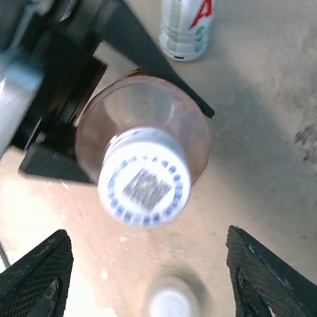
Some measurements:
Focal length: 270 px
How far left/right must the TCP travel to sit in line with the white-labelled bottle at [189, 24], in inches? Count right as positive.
+2
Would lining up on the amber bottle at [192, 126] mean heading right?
yes
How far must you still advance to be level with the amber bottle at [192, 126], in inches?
2
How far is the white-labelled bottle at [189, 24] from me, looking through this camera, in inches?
12
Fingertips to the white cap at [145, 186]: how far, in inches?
1
